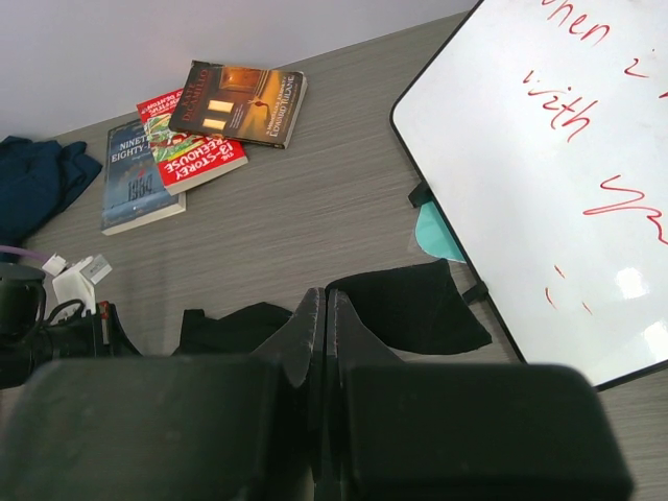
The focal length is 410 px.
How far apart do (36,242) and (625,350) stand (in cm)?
84.1

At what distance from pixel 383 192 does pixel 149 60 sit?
451mm

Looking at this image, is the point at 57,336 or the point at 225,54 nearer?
the point at 57,336

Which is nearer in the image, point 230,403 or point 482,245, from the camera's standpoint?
point 230,403

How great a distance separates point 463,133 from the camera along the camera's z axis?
0.47 meters

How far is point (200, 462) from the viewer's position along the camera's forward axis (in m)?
0.03

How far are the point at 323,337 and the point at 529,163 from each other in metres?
0.39

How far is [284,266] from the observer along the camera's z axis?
0.55m

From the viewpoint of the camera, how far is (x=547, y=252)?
0.40m

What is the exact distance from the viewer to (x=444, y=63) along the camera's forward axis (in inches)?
19.74

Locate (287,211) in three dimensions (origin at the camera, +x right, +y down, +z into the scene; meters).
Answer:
(-0.068, -0.055, 0.583)

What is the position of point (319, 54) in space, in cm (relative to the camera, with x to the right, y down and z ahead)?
(-2.6, -33.0, 68.7)

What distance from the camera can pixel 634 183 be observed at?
0.34 metres

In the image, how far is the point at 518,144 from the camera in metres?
0.42

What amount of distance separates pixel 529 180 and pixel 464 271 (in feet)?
0.42

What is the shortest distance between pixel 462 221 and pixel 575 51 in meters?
0.20

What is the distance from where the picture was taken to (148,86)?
2.330 ft

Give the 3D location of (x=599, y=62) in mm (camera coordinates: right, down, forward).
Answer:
(241, -172, 369)

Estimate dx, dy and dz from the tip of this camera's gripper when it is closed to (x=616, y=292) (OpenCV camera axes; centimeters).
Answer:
(24.6, 1.9, 20.1)

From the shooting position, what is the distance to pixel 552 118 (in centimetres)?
39.8

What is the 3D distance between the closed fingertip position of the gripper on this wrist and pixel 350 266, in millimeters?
378

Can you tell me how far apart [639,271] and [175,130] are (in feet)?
2.07

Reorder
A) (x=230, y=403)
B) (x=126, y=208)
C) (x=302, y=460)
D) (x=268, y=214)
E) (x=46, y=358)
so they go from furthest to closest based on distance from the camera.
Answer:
(x=126, y=208) → (x=268, y=214) → (x=46, y=358) → (x=302, y=460) → (x=230, y=403)

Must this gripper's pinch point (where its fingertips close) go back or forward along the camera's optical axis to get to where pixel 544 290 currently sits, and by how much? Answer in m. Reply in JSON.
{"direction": "forward", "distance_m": 0.247}

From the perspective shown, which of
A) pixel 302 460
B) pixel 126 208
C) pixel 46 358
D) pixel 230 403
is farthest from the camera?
pixel 126 208

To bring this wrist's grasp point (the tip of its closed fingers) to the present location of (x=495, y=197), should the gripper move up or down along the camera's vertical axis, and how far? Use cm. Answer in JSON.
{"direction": "up", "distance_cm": 7.5}
